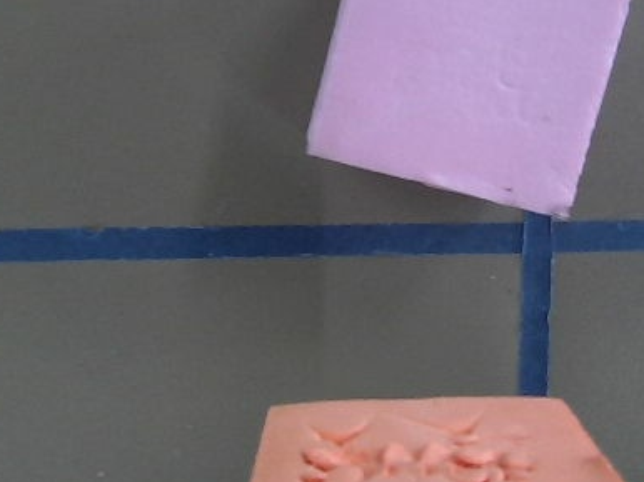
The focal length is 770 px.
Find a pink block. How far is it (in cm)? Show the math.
Location: (479, 25)
Edges: (337, 19), (603, 89)
Size in pixels = sqrt((603 - 337)**2 + (89 - 19)**2) = 275 px
True size ~ 6.2 cm
Depth = focal length * true size / size in pixels = 770 * 6.2 / 275 = 17.4 cm
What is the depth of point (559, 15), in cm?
17.2
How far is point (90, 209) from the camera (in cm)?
22.6
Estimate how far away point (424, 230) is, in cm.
23.6
